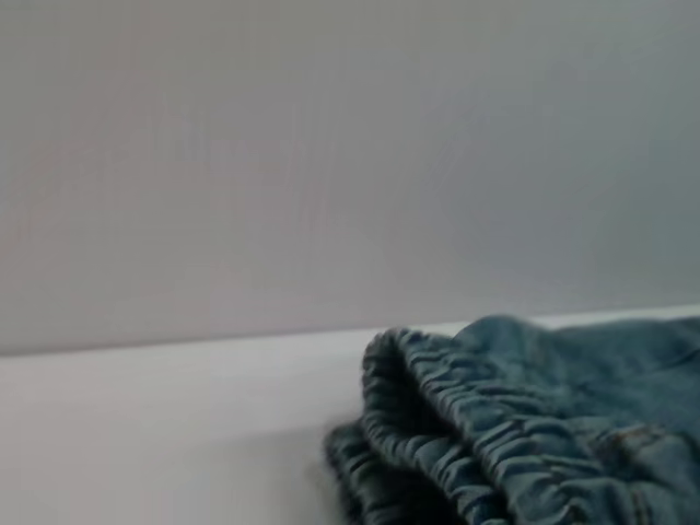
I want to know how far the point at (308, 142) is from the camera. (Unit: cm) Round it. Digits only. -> 31
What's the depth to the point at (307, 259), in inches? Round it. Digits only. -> 13
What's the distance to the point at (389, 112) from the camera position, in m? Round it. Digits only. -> 0.31
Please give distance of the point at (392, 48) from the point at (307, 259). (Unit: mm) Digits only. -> 109
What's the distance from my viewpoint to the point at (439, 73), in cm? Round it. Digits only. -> 31
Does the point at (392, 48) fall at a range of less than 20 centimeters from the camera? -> no
